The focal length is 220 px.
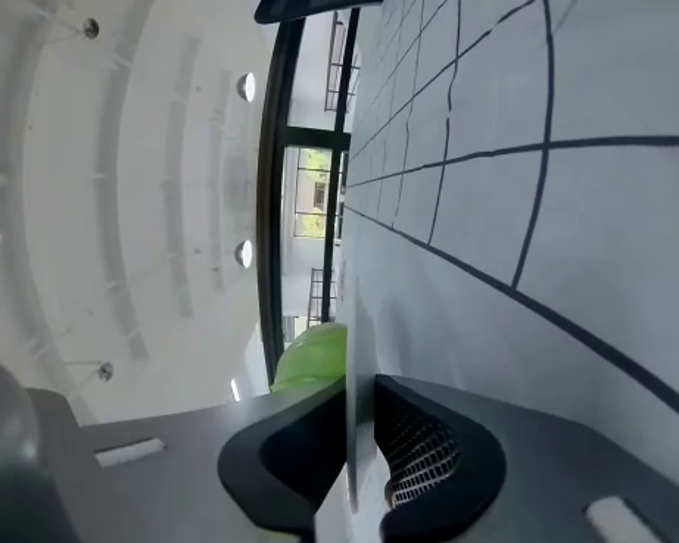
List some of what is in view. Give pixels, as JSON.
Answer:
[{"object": "green vegetable", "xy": [310, 358]}, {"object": "table", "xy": [603, 105]}, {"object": "green bowl", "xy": [345, 355]}]

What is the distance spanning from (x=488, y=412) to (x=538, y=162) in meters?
0.089

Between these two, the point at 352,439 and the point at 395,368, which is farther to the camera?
the point at 395,368

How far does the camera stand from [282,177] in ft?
2.154

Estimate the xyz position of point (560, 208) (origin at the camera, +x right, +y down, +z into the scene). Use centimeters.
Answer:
(6.7, -1.9, 4.7)

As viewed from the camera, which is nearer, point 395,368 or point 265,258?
point 395,368

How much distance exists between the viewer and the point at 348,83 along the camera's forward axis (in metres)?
0.580

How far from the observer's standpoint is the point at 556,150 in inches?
1.80

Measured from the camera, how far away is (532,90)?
4.9 centimetres

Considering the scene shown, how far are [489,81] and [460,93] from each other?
2.7 cm

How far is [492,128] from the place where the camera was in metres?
0.074

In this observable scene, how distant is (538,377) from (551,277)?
3.3cm

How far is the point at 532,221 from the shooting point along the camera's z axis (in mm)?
58

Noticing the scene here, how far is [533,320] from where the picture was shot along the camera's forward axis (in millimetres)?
57

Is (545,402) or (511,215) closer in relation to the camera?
(545,402)

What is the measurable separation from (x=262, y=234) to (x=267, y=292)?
0.195 m

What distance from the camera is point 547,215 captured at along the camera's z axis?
0.052 m

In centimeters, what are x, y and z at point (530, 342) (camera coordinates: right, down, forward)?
(6.3, 2.5, 5.7)
